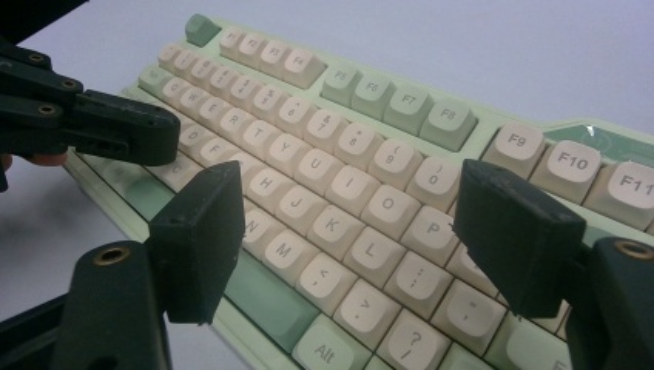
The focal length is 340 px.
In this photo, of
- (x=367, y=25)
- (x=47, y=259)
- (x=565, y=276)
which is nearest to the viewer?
(x=565, y=276)

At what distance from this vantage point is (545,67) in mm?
190

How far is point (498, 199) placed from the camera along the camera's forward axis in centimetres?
7.5

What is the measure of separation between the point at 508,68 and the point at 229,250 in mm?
191

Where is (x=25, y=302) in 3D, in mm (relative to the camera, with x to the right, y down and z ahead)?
(-159, 62, 176)

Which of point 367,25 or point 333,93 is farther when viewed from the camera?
point 367,25

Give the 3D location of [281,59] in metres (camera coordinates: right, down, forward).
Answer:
(-0.025, -0.069, 0.183)

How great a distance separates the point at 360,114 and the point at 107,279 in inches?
4.92

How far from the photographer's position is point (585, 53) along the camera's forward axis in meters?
0.189

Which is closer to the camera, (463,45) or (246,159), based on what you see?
(246,159)

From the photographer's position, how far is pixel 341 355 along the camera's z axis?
107mm

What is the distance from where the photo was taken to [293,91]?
18.0 centimetres

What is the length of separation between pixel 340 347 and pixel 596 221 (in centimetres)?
9.4

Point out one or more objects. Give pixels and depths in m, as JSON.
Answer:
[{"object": "space bar", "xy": [266, 296], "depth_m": 0.124}]

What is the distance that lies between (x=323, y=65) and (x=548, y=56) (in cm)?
13.2

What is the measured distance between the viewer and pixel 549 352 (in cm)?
9.5

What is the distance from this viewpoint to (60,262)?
0.185 m

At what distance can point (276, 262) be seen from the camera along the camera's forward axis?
12.8cm
